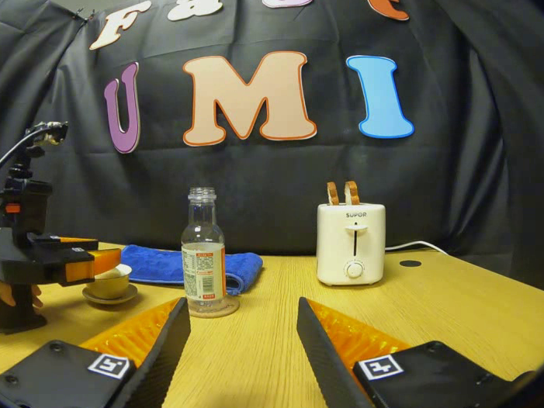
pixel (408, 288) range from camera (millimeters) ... 401
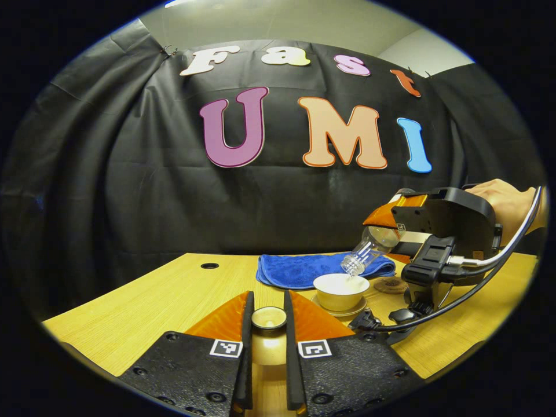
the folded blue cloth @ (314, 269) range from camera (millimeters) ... 387
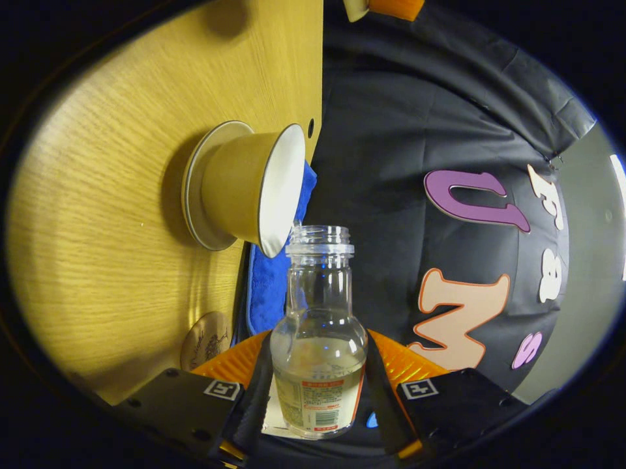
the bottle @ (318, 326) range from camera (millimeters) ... 97
